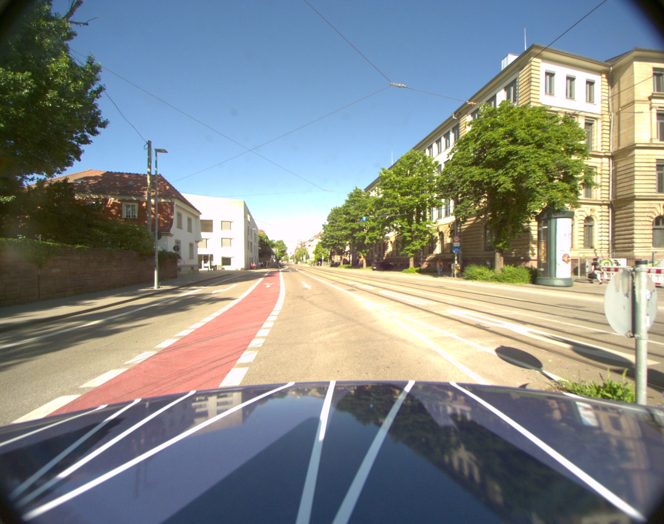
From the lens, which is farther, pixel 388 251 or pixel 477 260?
pixel 388 251

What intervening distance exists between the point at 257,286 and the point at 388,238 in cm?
2972

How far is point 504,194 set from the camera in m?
15.4

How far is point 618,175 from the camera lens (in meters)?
21.3

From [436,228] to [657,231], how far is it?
18.8 metres

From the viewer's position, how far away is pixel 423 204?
2523 cm

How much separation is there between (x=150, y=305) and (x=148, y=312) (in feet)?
5.95

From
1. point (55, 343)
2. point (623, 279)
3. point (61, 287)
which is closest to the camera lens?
point (55, 343)

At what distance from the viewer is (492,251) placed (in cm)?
2366

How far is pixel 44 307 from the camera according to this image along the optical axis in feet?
29.9

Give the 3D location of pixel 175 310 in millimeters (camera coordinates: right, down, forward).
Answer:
(-6053, 1749, 8954)

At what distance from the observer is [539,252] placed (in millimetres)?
14238

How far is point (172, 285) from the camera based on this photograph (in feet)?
55.8

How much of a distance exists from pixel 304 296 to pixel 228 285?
343 inches

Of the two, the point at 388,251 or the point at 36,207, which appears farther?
the point at 388,251

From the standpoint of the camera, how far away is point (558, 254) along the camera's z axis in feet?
44.4

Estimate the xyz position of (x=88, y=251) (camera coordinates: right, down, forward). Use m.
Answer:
(-12.64, -0.68, 12.03)

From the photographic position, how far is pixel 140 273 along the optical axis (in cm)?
1657

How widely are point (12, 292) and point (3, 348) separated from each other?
5751 mm

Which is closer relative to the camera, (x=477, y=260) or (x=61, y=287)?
(x=61, y=287)

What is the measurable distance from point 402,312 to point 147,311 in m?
9.50

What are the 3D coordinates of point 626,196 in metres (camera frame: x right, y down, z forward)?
(26.06, -6.07, 20.71)

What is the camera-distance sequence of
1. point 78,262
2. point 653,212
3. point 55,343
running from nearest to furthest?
point 55,343, point 78,262, point 653,212
